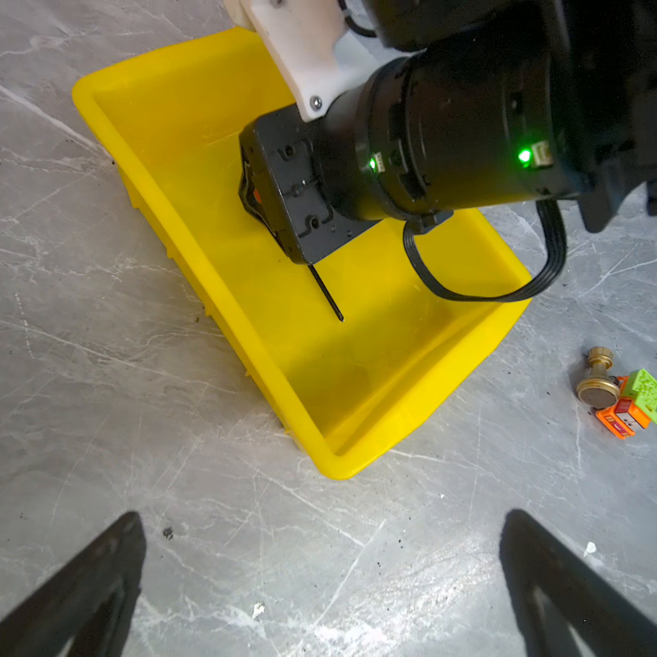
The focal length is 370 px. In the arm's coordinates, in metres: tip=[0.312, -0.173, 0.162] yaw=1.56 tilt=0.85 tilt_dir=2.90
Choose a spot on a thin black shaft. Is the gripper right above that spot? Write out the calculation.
Thin black shaft: at (328, 296)
Where the gripper would land: (263, 495)
Error right in the image ≈ 0.040 m
Error up in the image ≈ 0.127 m
Image right, in the arm's axes = (cos(yaw), sin(yaw)) = (cos(1.56), sin(1.56)) = (0.011, 1.000)
Image up, in the arm's axes = (-sin(yaw), cos(yaw)) = (-1.000, 0.011)
Move = error right × image right + error up × image up = 0.040 × (0.011, 1.000) + 0.127 × (-1.000, 0.011) = (-0.127, 0.041) m
New position = tip + move = (0.312, -0.173) + (-0.127, 0.041) = (0.185, -0.132) m
Distance to move = √((-0.127)² + 0.041²) = 0.133 m
Lined up (within 0.02 m)? 0.133 ≥ 0.02, so no
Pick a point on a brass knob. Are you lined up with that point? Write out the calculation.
Brass knob: at (597, 391)
Where the gripper would land: (263, 495)
Error right in the image ≈ 0.264 m
Error up in the image ≈ 0.068 m
Image right, in the arm's axes = (cos(yaw), sin(yaw)) = (cos(1.56), sin(1.56)) = (0.011, 1.000)
Image up, in the arm's axes = (-sin(yaw), cos(yaw)) = (-1.000, 0.011)
Move = error right × image right + error up × image up = 0.264 × (0.011, 1.000) + 0.068 × (-1.000, 0.011) = (-0.065, 0.265) m
New position = tip + move = (0.312, -0.173) + (-0.065, 0.265) = (0.247, 0.092) m
Distance to move = √((-0.065)² + 0.265²) = 0.273 m
Lined up (within 0.02 m)? 0.273 ≥ 0.02, so no
